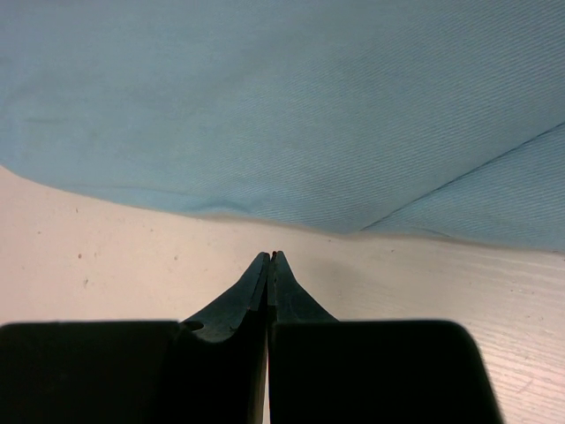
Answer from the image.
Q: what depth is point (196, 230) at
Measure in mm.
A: 287 millimeters.
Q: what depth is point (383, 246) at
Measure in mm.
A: 223 millimeters.
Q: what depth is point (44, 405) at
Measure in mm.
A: 29 millimeters.
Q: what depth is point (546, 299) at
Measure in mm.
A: 188 millimeters.
